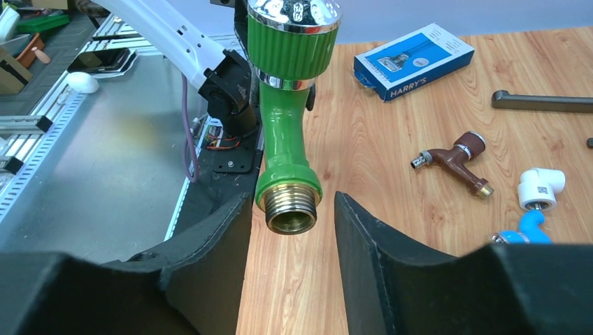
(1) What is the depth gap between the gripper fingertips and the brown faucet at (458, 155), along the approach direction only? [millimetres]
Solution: 214 millimetres
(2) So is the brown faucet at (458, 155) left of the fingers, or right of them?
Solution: Right
